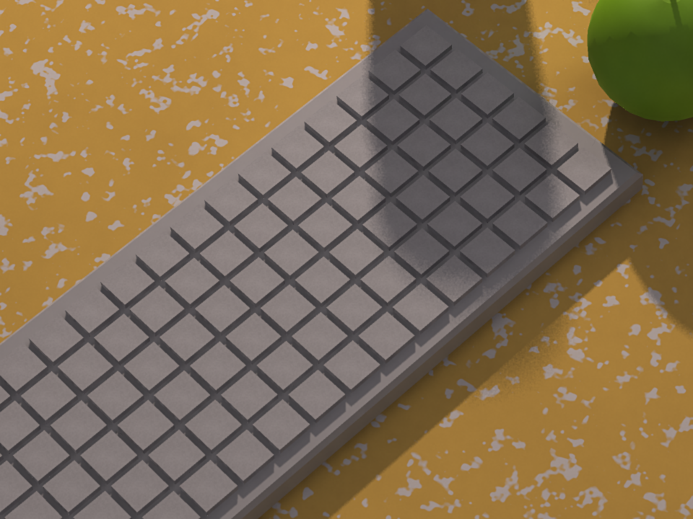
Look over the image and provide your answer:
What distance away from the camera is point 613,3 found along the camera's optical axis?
912 millimetres

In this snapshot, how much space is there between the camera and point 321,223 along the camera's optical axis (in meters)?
0.91

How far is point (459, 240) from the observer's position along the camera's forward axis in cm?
89.9

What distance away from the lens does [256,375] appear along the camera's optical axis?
0.88m

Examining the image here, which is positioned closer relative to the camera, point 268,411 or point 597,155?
point 268,411

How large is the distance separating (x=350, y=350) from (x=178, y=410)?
0.238 ft

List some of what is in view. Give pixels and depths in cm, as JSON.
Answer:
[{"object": "keyboard", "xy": [298, 290], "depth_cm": 89.5}]

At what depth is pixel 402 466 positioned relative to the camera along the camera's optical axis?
2.832ft

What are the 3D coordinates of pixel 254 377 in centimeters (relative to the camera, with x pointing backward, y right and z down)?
(-87.1, -3.7, 4.7)

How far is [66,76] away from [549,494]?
29.9 cm

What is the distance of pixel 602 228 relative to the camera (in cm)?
91.7

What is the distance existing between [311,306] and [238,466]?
7.7 cm

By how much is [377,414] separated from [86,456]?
11.6cm

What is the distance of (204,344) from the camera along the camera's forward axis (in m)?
0.88

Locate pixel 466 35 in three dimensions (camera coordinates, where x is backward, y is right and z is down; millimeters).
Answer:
(-978, 54, -100)

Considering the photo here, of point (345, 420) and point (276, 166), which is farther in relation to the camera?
point (276, 166)

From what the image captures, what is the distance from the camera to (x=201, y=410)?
0.87 metres

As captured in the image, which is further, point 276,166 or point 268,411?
point 276,166
